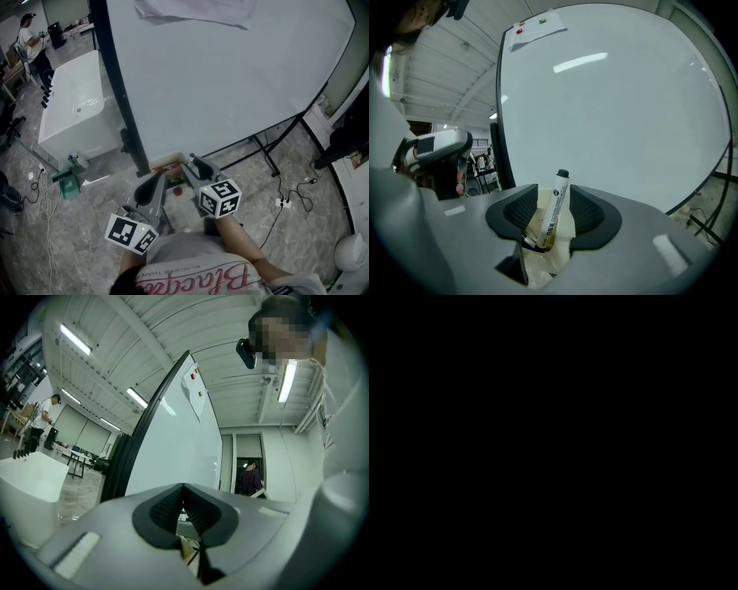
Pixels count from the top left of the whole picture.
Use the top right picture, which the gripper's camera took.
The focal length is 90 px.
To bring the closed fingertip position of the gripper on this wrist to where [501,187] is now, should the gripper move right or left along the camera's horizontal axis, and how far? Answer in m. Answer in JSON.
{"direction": "left", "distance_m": 0.117}

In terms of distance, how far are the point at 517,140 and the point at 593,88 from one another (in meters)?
0.18

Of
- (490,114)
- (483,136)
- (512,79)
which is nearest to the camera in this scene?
(512,79)

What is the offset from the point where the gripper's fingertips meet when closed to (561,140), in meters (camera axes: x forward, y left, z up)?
(0.044, -0.021, 0.061)

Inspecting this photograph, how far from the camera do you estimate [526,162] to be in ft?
0.57

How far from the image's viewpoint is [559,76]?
0.479 feet

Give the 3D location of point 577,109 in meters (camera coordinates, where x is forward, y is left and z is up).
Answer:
(0.140, -0.042, 0.062)

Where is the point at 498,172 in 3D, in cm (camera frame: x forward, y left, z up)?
(18.1, 13.1, -6.4)

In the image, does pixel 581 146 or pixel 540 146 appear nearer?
pixel 581 146

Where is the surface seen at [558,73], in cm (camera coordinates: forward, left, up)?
(14.6, -0.9, 14.6)

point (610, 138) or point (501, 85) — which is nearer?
point (610, 138)

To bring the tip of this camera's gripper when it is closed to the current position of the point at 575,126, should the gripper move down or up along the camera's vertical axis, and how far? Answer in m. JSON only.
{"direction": "up", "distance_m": 0.085}

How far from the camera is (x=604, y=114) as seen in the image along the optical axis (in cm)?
12.8

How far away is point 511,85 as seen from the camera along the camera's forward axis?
0.18m

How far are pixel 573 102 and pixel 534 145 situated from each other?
10.5 centimetres

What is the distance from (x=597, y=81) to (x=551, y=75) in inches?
3.64

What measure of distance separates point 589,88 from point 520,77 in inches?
6.33

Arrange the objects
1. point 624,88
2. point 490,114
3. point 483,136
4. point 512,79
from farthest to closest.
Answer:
1. point 483,136
2. point 490,114
3. point 512,79
4. point 624,88

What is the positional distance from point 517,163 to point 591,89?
0.21 m

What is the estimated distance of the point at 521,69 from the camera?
0.558 feet

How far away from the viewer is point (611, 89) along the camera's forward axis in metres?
0.12

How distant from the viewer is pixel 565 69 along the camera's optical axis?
0.14 meters

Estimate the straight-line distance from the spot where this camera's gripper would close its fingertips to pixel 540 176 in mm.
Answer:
61

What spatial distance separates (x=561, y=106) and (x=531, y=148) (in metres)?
0.10

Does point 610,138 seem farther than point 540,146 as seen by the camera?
No

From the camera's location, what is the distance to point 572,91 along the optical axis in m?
0.14

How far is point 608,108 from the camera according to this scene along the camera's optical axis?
0.12 meters
